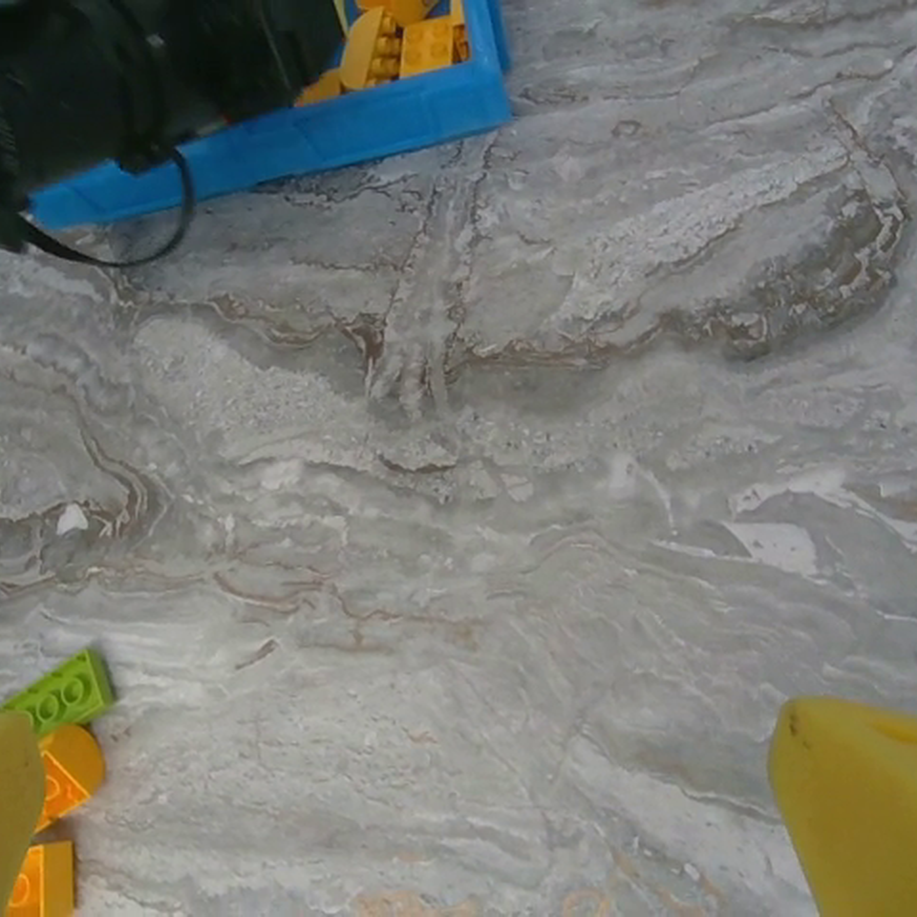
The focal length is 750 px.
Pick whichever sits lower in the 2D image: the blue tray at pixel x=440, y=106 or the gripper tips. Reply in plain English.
In the 2D image, the gripper tips appear lower than the blue tray at pixel x=440, y=106.
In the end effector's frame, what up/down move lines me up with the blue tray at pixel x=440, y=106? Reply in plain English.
The gripper's vertical error to the blue tray at pixel x=440, y=106, expressed in its own frame, is 7.4 centimeters up.
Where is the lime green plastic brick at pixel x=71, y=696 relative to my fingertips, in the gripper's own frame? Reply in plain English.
Using the gripper's own axes, the move from the fingertips to the lime green plastic brick at pixel x=71, y=696 is 16.6 centimeters left, 19.7 centimeters down and 22.0 centimeters forward.
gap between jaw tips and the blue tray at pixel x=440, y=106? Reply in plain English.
From the fingertips, the distance to the blue tray at pixel x=440, y=106 comes to 36.7 centimeters.
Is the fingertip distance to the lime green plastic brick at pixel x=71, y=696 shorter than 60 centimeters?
Yes.
